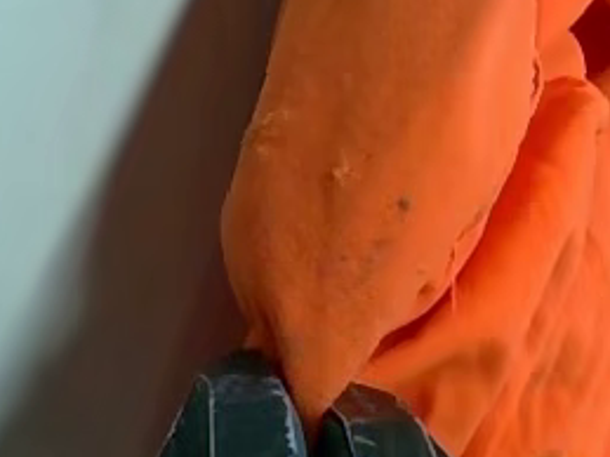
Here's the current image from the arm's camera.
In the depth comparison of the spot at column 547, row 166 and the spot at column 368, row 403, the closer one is the spot at column 368, row 403.
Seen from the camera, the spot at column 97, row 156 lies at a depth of 4.4 inches.
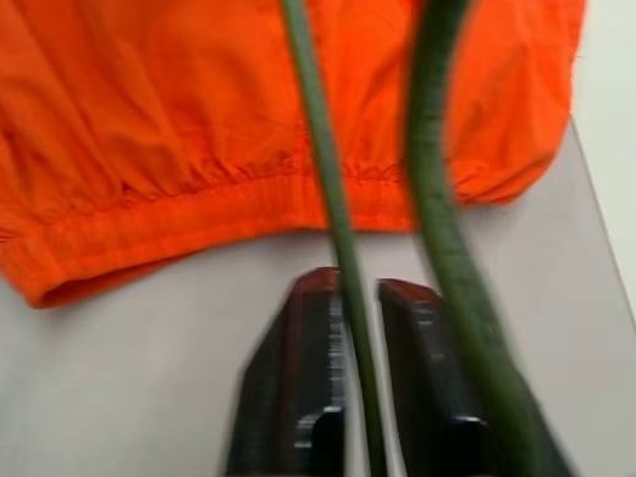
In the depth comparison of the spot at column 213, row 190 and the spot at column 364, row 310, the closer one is the spot at column 364, row 310.
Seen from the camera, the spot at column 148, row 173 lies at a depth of 7.2 inches.
